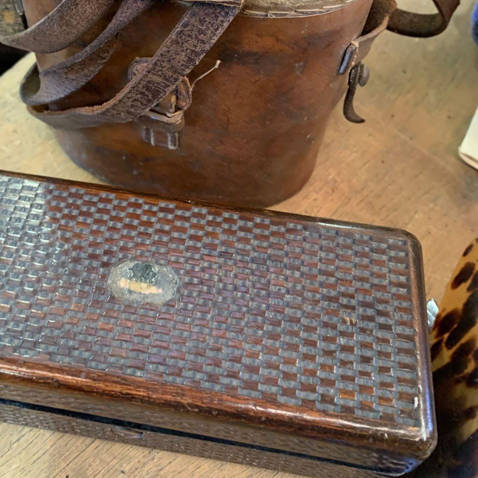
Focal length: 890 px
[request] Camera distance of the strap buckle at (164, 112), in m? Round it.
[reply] Roughly 0.39 m from the viewpoint.
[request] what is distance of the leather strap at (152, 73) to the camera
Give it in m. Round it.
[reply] The depth is 0.36 m.
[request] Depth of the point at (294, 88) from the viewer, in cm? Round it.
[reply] About 39 cm.
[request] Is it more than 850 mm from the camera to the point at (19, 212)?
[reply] no
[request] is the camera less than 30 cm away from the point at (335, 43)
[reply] no
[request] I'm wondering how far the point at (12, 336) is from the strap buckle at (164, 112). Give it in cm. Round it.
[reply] The distance is about 11 cm.
